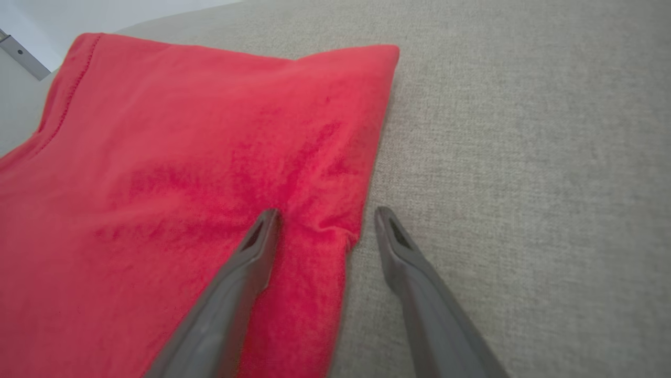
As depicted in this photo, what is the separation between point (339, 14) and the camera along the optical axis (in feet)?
0.607

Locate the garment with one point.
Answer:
[183,157]

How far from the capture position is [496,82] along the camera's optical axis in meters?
0.125

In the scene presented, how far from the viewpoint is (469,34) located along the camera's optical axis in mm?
144

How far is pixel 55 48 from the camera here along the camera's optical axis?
70.7 centimetres

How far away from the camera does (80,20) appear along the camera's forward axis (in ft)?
2.032

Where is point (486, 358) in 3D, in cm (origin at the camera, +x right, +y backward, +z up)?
(3.3, -5.6, -3.3)

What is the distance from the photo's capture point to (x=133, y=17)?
0.584 m

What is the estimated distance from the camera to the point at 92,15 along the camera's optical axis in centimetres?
60.0

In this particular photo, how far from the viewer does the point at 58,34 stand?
0.665m

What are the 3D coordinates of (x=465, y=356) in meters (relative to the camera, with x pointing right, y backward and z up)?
(0.029, -0.056, -0.033)
